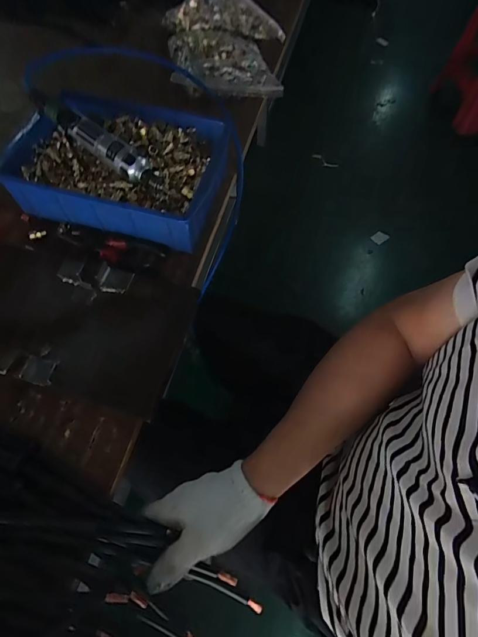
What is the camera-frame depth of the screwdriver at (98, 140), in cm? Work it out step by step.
Opposite edges: (30, 89), (166, 191)
Physical size across the view ≈ 23.8 cm
Apparent size = √((166 - 30)² + (191 - 89)²) = 170 px
Focal length ≈ 360 px
Distance from the camera = focal length × physical size / apparent size = 360 × 23.8 / 170 = 50.4 cm
